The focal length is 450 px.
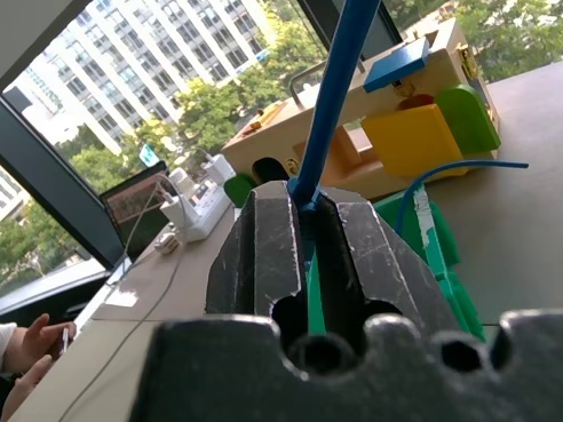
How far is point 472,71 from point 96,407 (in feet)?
2.037

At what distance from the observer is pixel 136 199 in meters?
1.144

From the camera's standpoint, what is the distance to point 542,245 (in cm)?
37.2

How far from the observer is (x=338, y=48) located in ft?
0.261

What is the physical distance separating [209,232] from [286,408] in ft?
2.600

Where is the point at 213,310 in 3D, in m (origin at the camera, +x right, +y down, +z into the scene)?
(-0.011, 0.016, 0.073)

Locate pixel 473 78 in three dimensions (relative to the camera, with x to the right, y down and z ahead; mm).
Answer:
(206, -143, 486)

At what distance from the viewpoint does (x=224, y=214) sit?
859 mm

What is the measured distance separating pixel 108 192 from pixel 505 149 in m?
0.976

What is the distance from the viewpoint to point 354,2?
74 mm

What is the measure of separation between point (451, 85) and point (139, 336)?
552 mm

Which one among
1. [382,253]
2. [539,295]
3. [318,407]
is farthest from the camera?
[539,295]

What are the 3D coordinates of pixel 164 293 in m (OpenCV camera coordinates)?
(-0.194, 0.135, 0.751)

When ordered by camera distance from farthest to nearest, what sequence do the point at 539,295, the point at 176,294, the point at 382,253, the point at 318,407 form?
the point at 176,294 → the point at 539,295 → the point at 382,253 → the point at 318,407

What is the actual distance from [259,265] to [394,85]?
415 millimetres

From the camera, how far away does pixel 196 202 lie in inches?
32.76

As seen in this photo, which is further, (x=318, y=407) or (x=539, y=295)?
(x=539, y=295)

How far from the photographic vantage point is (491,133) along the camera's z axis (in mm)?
456

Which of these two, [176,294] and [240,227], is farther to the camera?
[176,294]

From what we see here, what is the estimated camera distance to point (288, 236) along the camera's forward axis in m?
0.082

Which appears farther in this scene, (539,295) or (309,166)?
(539,295)

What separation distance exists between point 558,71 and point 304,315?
620 millimetres

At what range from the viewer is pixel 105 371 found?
66.7cm
